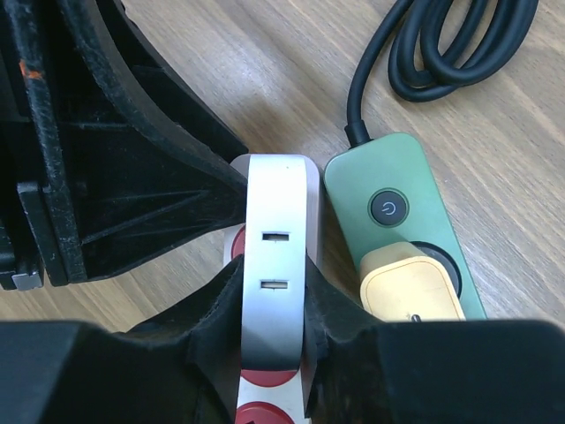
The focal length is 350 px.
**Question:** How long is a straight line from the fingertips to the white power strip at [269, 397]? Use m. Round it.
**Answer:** The gap is 0.07 metres.

